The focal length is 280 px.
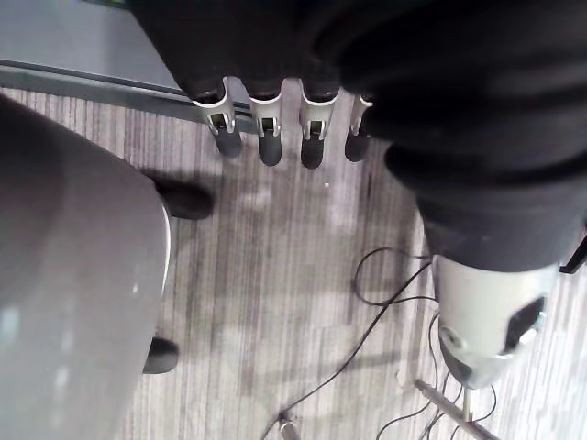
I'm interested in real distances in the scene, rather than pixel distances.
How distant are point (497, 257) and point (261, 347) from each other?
646 mm

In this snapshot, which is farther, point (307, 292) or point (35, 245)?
point (307, 292)

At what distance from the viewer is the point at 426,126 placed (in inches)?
2.32

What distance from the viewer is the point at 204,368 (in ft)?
1.992

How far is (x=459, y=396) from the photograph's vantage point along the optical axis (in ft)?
2.892

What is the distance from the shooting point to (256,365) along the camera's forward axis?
0.644 m

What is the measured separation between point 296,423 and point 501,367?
29.07 inches

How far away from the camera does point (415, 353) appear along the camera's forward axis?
799 millimetres

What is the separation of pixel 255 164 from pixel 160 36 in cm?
53.6

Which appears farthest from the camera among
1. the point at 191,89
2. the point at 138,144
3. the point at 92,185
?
the point at 138,144

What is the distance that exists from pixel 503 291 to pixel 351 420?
32.90 inches

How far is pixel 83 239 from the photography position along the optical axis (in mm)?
160

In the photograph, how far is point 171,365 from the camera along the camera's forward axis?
577 millimetres

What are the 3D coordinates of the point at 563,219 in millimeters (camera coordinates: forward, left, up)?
(63, -59, 2)

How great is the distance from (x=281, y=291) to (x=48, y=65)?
0.528m

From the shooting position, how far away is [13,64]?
326 millimetres

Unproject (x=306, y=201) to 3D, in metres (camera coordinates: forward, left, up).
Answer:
(0.643, -0.010, 0.063)

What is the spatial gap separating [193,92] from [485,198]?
98mm

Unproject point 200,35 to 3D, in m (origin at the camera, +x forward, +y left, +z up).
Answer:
(0.071, 0.026, 0.049)

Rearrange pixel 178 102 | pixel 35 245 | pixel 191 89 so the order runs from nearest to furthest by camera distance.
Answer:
1. pixel 191 89
2. pixel 35 245
3. pixel 178 102

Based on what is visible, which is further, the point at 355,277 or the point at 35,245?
the point at 355,277

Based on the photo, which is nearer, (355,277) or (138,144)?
(138,144)

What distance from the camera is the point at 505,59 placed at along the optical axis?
1.78 inches
